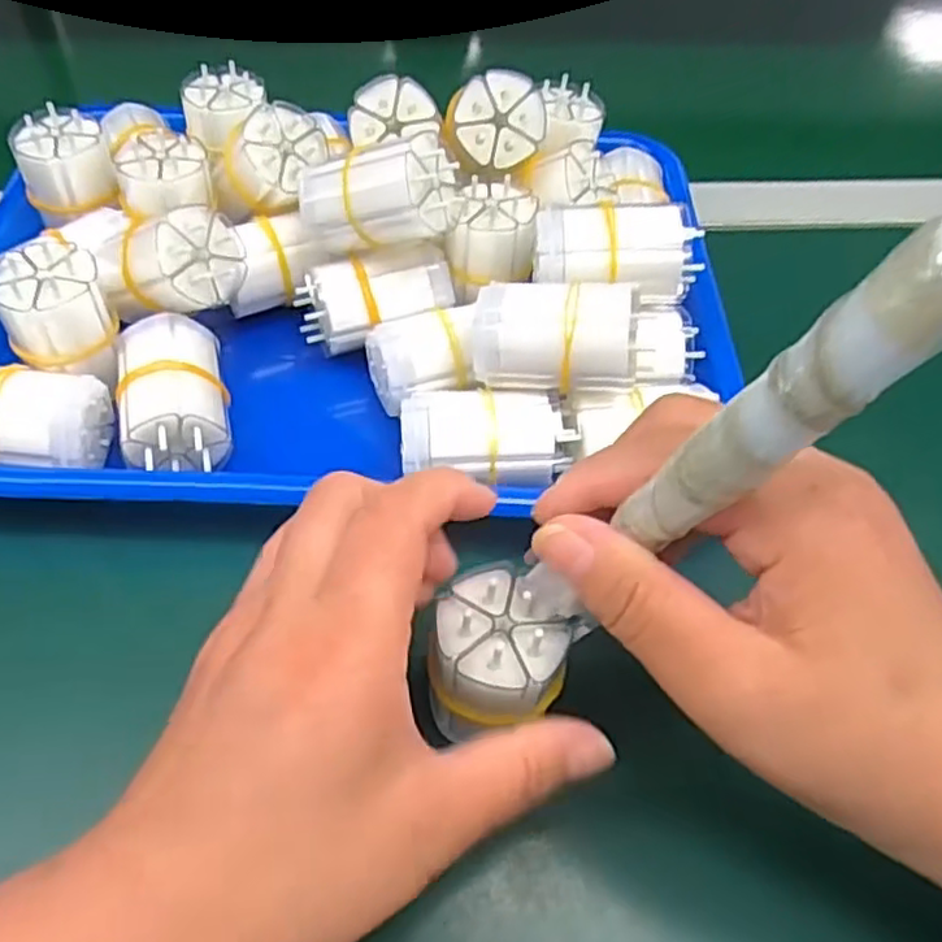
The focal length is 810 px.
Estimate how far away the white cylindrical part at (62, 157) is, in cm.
36.3
